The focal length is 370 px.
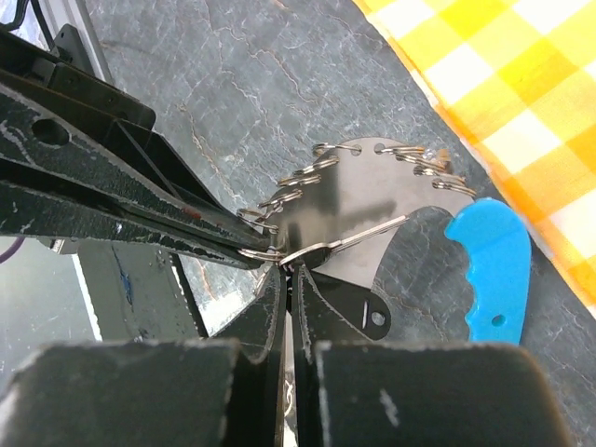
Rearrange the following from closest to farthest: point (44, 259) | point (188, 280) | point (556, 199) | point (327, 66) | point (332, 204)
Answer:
point (332, 204) → point (556, 199) → point (327, 66) → point (188, 280) → point (44, 259)

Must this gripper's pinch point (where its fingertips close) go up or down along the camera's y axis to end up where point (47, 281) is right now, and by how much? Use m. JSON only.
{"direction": "down", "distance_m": 0.043}

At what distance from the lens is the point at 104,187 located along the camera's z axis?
0.11m

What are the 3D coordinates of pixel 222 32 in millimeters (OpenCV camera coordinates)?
(-61, -159, 298)

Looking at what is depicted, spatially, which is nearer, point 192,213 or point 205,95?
point 192,213

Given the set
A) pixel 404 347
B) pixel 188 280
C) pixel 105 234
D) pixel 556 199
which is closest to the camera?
pixel 404 347

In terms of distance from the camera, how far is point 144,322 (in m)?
0.32

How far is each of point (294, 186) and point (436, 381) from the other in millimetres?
118

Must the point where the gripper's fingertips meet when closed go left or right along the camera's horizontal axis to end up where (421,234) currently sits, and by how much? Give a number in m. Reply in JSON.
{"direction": "right", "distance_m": 0.074}

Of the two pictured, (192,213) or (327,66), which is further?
(327,66)

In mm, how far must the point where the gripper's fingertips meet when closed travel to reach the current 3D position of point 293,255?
10

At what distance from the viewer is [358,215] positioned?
146 millimetres

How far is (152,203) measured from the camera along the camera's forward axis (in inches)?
4.75

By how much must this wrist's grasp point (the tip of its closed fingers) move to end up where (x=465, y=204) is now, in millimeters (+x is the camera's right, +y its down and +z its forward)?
(73, -29, 3)

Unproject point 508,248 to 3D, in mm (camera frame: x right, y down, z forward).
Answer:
(91, 10, 155)

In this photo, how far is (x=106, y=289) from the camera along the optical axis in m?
0.34

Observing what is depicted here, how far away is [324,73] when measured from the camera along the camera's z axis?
0.812ft

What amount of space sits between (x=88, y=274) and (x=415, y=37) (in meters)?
0.35

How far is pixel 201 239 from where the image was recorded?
0.13 metres

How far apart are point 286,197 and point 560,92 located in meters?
0.14

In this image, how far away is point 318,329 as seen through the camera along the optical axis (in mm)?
86

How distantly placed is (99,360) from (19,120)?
3.84 inches

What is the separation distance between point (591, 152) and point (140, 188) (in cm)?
19.6

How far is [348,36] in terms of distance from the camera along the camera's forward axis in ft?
0.79

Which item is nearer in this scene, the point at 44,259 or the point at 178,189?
the point at 178,189

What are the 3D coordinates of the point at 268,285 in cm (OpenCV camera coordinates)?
(-0.9, 2.1, 12.4)

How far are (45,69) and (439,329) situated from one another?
216 mm
